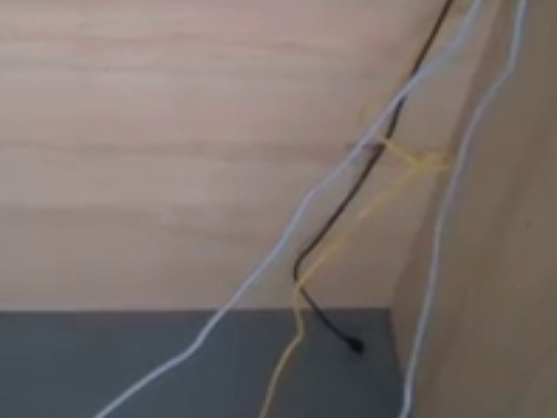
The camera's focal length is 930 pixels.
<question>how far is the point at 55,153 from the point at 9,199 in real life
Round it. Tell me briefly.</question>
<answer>Just about 4in.</answer>
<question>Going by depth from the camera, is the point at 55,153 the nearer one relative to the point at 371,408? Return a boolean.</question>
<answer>True</answer>
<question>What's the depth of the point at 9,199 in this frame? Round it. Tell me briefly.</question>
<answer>About 42in.</answer>
